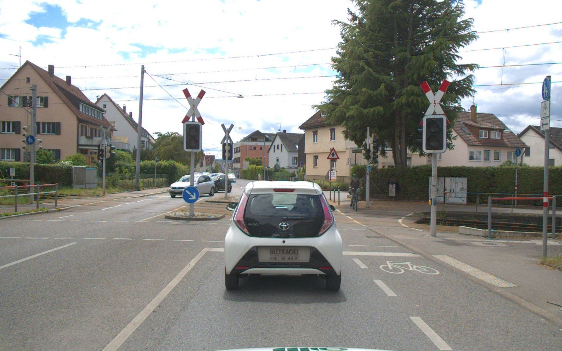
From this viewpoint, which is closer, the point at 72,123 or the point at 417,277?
the point at 417,277

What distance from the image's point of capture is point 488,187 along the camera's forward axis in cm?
2661

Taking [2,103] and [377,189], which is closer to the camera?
[377,189]

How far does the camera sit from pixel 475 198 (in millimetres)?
25981

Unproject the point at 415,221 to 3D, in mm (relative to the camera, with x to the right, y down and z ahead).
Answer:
(5219, 1863, 18997)

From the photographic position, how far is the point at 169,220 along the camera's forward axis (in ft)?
52.5

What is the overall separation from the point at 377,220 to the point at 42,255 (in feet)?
43.2

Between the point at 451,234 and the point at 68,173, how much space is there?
27.4 meters

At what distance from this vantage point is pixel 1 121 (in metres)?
52.1

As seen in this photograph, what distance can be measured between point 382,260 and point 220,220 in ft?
28.7

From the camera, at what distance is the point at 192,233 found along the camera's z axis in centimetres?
1261

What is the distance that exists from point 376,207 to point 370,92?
222 inches

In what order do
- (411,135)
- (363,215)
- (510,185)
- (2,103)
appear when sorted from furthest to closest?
(2,103) → (411,135) → (510,185) → (363,215)

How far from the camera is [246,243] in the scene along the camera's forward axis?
20.0ft

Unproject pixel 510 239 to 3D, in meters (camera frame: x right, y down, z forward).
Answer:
(5.86, 1.66, 12.31)

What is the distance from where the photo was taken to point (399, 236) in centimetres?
1290

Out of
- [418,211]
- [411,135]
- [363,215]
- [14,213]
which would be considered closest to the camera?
[14,213]

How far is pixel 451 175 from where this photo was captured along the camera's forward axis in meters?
26.6

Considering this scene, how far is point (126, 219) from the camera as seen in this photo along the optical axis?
16570 millimetres

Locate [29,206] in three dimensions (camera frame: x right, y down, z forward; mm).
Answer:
(-11235, 1411, 20701)

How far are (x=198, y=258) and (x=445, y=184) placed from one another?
20138mm

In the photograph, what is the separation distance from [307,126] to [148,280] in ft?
165
